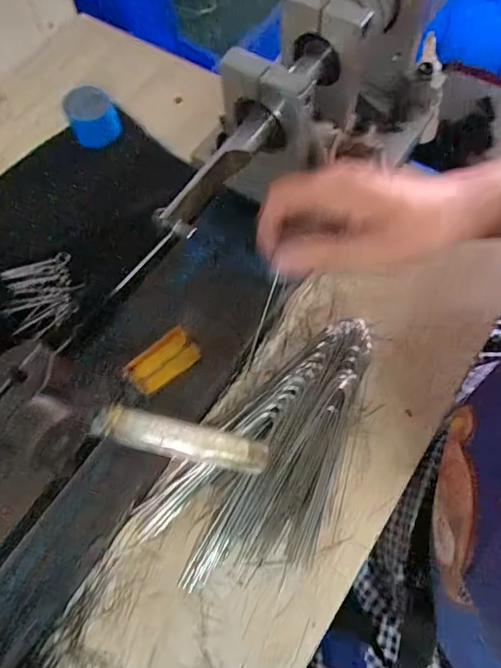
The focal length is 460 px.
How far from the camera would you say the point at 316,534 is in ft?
1.13

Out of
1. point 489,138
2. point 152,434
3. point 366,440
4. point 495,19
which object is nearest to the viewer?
point 152,434

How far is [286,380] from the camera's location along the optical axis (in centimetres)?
36.6

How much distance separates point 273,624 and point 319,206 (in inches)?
11.23

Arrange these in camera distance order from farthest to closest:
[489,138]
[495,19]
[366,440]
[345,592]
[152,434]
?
[489,138] > [495,19] > [366,440] > [345,592] > [152,434]

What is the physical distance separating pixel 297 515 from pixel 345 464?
0.179ft

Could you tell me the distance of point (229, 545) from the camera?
1.122 ft

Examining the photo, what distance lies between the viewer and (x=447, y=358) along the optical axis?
0.40 metres

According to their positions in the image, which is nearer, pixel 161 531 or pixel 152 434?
pixel 152 434

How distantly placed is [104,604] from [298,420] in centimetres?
19.4

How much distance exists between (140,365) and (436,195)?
232mm

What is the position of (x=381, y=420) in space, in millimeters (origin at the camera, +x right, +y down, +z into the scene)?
(107, 70, 378)

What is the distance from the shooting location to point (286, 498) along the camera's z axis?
0.35 m

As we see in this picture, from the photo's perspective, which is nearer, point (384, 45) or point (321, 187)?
point (321, 187)

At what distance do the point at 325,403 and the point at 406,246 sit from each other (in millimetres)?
144

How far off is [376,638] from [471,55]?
81.9 centimetres

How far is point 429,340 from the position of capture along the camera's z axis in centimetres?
39.9

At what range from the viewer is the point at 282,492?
0.35 metres

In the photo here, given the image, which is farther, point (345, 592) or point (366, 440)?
point (366, 440)

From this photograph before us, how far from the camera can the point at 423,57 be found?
379 millimetres

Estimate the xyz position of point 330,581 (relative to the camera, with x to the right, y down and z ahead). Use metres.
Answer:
(0.058, 0.179, 0.334)

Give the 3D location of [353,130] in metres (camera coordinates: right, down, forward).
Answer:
(0.079, -0.156, 0.356)

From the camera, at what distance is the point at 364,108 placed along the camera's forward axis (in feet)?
1.30
